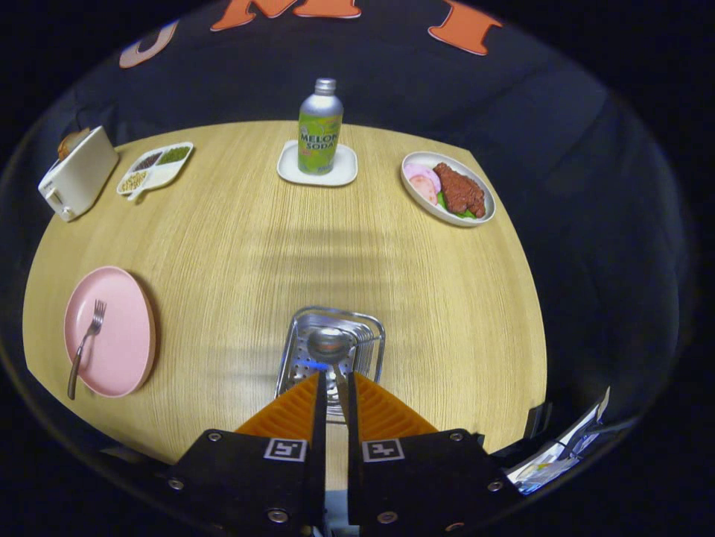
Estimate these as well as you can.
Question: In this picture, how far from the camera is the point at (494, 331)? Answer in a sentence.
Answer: The camera sees the point at (494, 331) at a depth of 30.8 centimeters.

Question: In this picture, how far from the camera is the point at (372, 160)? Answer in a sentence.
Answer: The camera sees the point at (372, 160) at a depth of 42.8 centimeters.

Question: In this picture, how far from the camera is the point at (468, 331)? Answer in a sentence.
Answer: The camera sees the point at (468, 331) at a depth of 30.1 centimeters.

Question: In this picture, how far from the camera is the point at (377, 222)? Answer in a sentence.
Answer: The camera sees the point at (377, 222) at a depth of 35.8 centimeters.

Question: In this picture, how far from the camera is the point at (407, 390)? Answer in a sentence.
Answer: The camera sees the point at (407, 390) at a depth of 25.0 centimeters.

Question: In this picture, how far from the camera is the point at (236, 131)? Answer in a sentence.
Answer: The camera sees the point at (236, 131) at a depth of 41.9 centimeters.

